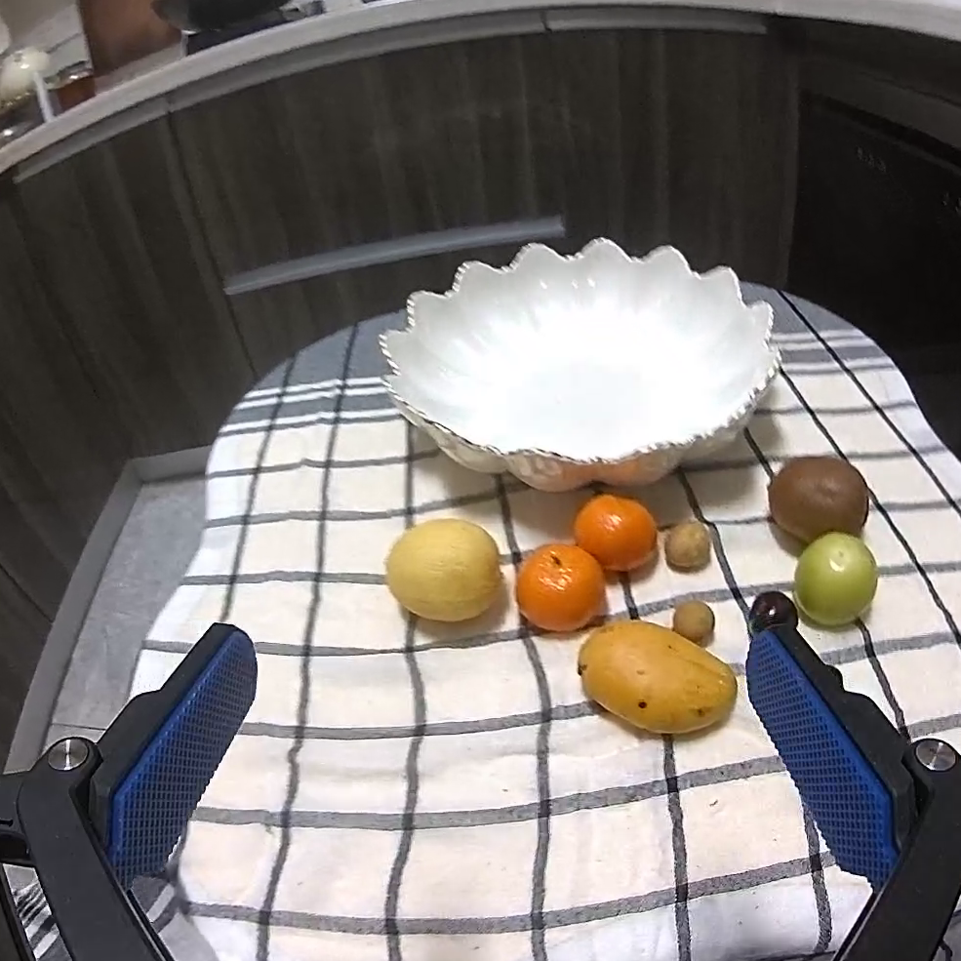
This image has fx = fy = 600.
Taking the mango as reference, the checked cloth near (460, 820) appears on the left side in the photo.
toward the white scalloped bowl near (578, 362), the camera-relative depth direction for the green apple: farther
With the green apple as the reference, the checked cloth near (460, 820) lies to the left in the picture.
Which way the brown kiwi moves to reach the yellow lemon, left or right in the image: left.
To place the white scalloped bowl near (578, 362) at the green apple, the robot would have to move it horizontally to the right in the image.
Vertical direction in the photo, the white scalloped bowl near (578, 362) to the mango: down.
